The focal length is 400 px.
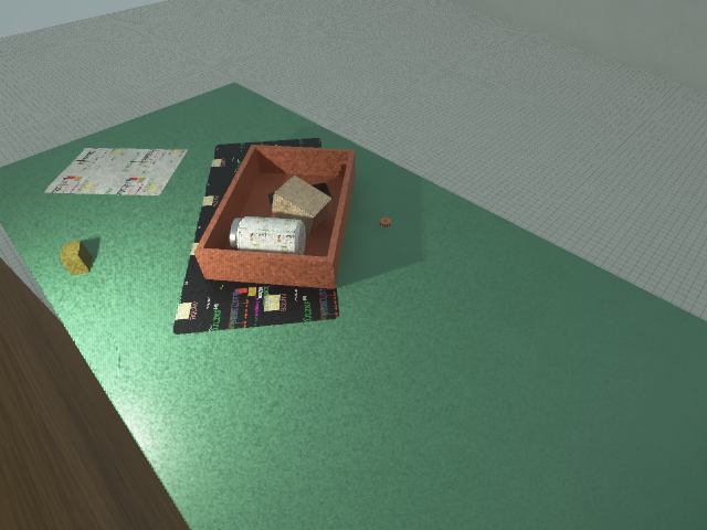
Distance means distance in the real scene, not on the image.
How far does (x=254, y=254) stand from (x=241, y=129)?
0.624 meters

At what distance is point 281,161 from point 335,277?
40.2 centimetres

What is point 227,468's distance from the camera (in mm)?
558

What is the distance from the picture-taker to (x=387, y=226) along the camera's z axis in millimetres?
897

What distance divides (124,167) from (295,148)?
47.8cm

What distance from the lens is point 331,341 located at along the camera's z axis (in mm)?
696

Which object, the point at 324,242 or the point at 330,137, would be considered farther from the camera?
the point at 330,137

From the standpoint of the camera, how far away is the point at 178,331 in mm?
713

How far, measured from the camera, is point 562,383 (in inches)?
25.13

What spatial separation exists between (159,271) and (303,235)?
300 mm

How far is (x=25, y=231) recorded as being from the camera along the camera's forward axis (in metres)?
0.901

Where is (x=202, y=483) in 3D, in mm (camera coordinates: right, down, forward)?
(-205, 297, 546)

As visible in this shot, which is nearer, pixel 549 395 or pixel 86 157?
pixel 549 395

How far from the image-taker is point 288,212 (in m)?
0.854

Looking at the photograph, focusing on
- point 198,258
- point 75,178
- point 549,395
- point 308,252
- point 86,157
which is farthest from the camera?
point 86,157

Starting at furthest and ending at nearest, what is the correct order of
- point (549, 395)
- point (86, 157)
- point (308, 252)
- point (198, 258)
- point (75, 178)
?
point (86, 157), point (75, 178), point (308, 252), point (198, 258), point (549, 395)

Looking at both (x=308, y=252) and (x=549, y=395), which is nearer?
(x=549, y=395)

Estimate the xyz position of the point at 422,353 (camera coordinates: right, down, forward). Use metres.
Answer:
(0.117, 0.150, 0.678)

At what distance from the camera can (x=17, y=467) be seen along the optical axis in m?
0.414

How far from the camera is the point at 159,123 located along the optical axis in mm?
1236

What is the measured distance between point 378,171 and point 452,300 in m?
0.442

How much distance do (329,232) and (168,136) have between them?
65.2 centimetres

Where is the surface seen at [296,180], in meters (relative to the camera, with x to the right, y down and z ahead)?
(-0.124, -0.184, 0.872)
